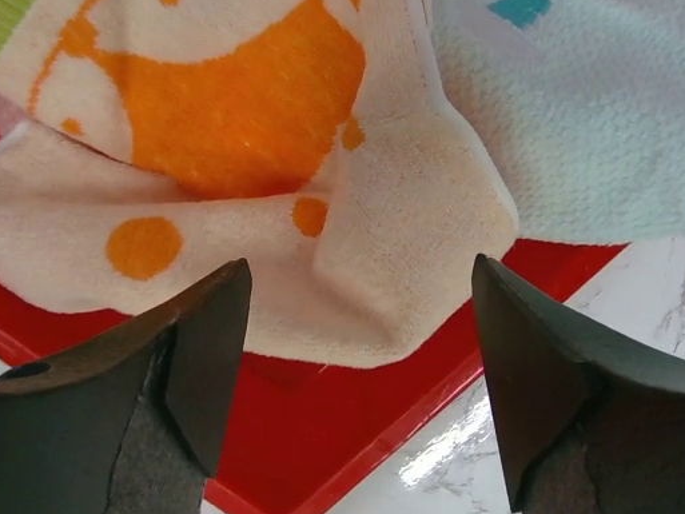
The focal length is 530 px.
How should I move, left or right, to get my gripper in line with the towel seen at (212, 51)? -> left
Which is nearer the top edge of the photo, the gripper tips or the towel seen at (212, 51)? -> the towel seen at (212, 51)
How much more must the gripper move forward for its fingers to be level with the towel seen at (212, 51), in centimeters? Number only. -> 8.8
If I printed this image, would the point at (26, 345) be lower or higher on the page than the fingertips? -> lower
